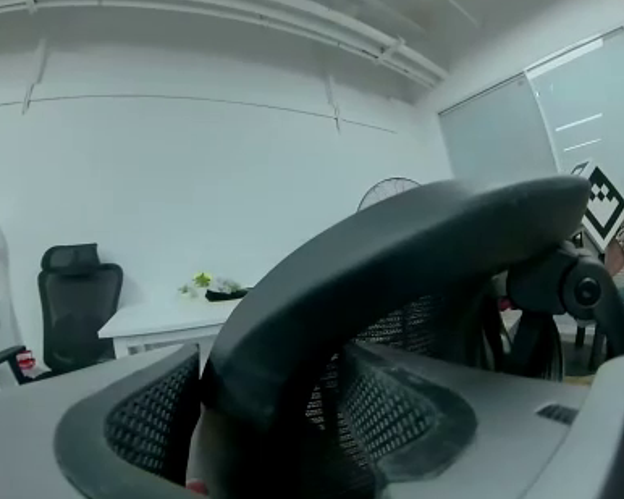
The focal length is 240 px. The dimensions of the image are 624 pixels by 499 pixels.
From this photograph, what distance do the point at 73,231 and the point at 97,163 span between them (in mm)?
497

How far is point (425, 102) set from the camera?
3014 millimetres

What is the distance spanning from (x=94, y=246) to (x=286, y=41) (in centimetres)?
275.2

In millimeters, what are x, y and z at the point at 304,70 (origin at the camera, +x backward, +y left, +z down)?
(-2234, 19, -1908)

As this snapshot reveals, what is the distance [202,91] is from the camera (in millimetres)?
1642

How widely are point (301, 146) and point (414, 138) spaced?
1903 millimetres

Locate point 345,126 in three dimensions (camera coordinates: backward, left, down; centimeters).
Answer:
(-242.8, -38.1, -129.0)

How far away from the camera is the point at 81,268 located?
104.5 cm

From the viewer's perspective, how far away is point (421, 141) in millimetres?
3169

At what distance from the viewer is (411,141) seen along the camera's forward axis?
3.056 meters

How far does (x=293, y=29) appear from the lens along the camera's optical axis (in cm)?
170.6

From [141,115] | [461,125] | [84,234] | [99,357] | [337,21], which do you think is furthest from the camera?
[461,125]

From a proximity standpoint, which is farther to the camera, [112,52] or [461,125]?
[461,125]

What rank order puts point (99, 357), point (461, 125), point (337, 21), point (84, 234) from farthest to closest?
point (461, 125) → point (337, 21) → point (84, 234) → point (99, 357)

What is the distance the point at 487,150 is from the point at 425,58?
4.258 feet

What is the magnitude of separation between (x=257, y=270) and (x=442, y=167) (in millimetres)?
2731

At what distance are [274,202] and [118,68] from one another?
1729 mm

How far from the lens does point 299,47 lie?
2244 mm

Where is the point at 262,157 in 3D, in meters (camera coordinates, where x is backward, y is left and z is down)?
(-1.887, 0.392, -0.757)

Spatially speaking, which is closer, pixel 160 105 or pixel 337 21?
pixel 160 105

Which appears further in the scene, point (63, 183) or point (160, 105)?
point (160, 105)

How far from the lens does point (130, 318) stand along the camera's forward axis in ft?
3.242

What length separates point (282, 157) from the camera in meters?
1.986
